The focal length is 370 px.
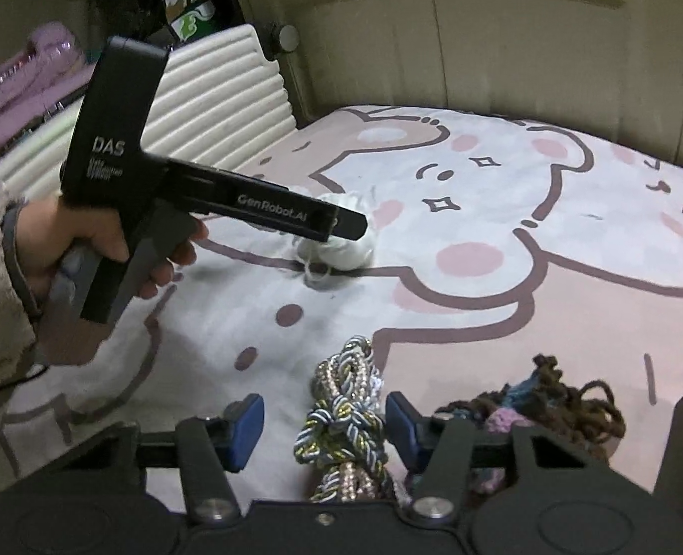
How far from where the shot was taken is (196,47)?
39.8 centimetres

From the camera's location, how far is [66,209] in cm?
14.3

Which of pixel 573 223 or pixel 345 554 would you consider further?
pixel 573 223

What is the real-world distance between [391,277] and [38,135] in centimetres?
39.9

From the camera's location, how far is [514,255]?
10.38 inches

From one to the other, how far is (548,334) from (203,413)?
0.746 ft

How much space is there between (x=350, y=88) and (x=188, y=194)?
0.525m

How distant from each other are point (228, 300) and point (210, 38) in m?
0.379

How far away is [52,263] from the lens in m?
0.157

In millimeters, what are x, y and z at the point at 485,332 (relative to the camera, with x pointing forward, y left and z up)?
(221, -91, -33)

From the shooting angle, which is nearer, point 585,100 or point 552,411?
point 552,411

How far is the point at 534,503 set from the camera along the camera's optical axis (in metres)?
0.050

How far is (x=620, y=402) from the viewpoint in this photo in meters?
0.163

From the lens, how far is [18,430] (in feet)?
0.773

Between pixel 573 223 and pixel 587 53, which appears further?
pixel 587 53

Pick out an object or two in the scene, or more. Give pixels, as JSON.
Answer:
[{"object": "purple bag", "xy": [12, 96]}]

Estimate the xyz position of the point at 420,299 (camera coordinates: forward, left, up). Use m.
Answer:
(0.251, -0.054, -0.015)

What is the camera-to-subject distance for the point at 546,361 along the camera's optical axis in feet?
0.472
